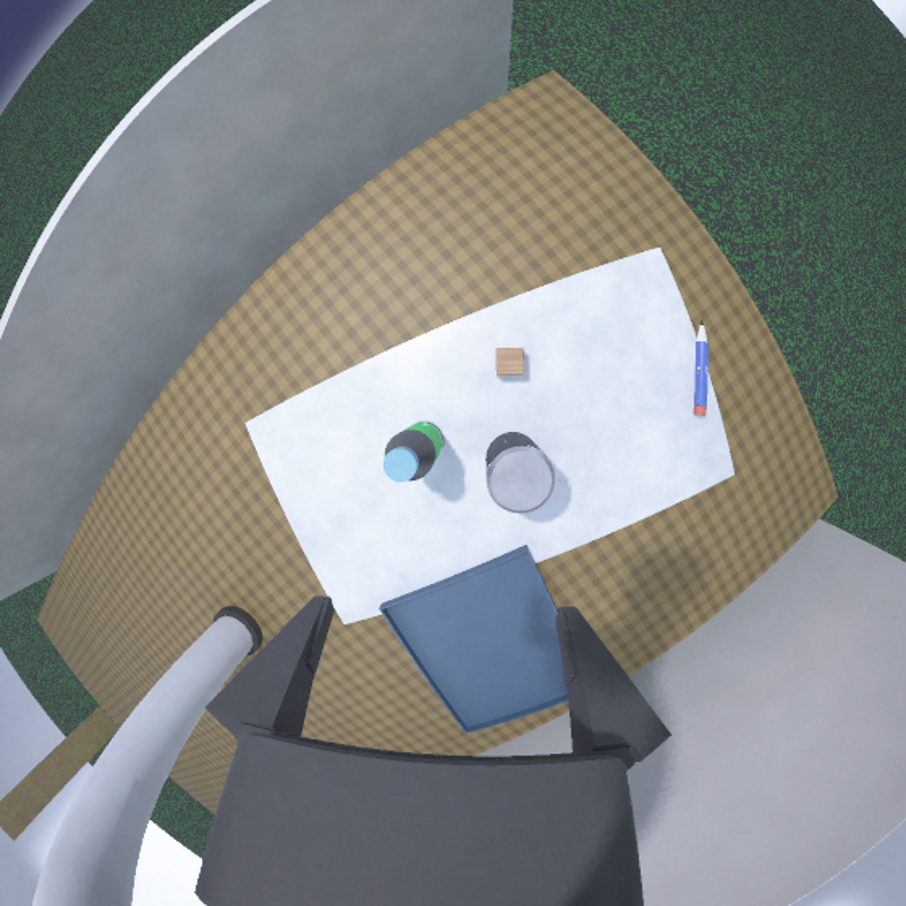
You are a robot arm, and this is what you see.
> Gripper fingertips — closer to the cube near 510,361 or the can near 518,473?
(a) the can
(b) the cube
a
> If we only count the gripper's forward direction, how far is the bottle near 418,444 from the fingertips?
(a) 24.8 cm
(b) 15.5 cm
a
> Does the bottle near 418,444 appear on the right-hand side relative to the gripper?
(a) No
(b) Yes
a
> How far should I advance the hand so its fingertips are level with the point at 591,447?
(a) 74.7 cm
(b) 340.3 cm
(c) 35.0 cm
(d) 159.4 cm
c
